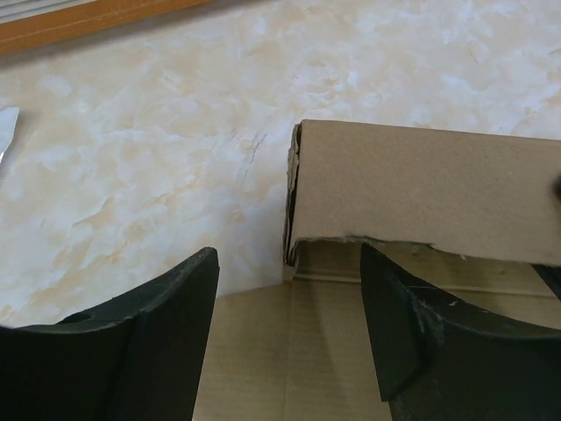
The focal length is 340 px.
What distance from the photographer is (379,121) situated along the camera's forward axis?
232 millimetres

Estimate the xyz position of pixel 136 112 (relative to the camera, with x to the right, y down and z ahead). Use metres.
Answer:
(-0.101, -0.067, 0.232)

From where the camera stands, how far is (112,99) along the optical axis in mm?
236

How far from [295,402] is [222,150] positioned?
15.3 cm

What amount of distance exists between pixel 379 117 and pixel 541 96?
0.390ft

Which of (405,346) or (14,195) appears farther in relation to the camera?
(14,195)

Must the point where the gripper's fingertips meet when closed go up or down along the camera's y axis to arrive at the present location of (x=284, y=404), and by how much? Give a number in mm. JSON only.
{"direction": "down", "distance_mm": 79}

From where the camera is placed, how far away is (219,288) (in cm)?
19.4

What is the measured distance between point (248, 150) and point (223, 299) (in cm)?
9.5

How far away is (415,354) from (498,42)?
0.271m

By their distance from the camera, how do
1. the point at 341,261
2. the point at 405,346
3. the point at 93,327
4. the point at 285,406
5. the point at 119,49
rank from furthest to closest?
the point at 119,49 → the point at 341,261 → the point at 285,406 → the point at 405,346 → the point at 93,327

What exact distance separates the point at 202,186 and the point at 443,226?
5.90 inches

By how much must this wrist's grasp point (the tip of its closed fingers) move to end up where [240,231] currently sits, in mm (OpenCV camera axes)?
(-27, -7, 56)

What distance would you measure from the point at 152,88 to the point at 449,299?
0.231m

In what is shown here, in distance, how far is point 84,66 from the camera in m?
0.245

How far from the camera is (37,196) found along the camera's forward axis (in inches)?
8.32

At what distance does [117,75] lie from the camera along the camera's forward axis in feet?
0.795

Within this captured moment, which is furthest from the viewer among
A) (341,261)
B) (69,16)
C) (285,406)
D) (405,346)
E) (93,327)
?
(69,16)

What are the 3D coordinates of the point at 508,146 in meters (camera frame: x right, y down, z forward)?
(0.079, -0.023, 0.119)

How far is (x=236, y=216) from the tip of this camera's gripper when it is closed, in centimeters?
6.8

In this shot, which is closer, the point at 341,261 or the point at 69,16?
the point at 341,261

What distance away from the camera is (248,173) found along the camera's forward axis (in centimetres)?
21.8

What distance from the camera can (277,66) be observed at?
0.808 ft

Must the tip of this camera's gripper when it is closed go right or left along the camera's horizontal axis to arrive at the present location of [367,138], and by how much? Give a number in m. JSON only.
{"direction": "right", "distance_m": 0.028}

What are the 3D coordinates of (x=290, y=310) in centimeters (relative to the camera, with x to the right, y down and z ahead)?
(0.3, 5.5, 18.8)

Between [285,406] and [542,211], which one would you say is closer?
[542,211]

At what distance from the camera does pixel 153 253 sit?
200mm
